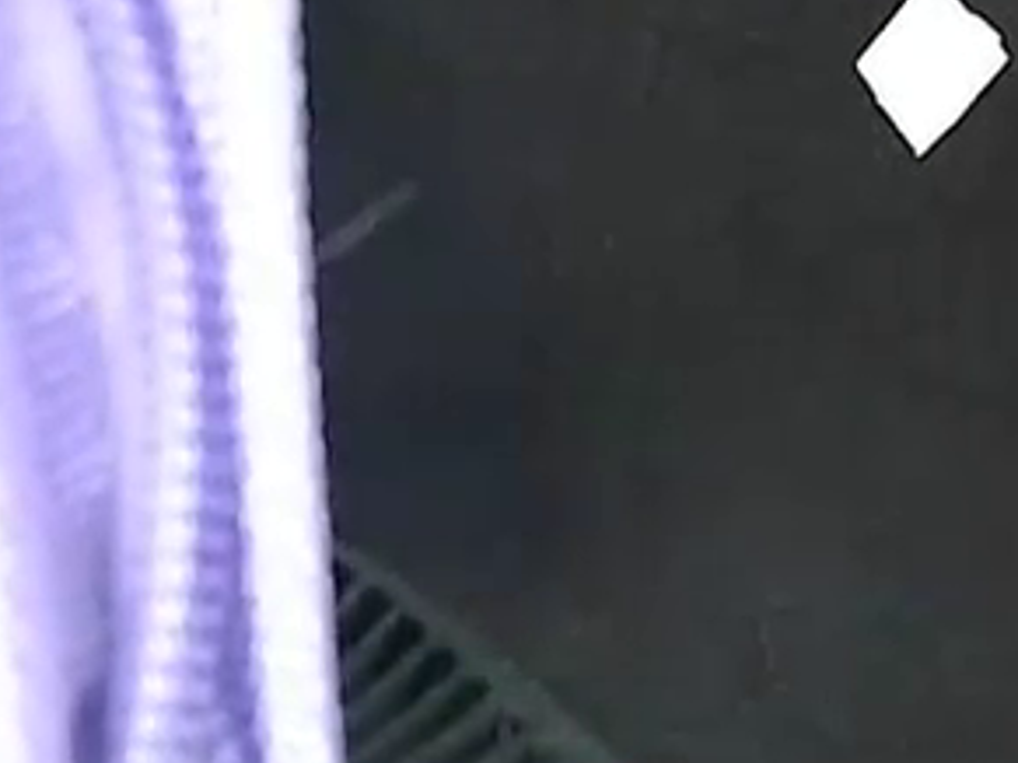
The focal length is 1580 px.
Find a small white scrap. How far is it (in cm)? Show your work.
Pixel: (928, 61)
Edges: (882, 112), (975, 8)
Apparent size = sqrt((975 - 882)^2 + (112 - 8)^2) = 140 px
True size ≈ 2.4 cm
Distance from the camera = focal length * true size / apparent size = 1580 * 2.4 / 140 = 27.1 cm
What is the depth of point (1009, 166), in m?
0.275
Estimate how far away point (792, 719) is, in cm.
28.1
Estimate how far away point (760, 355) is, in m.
0.276
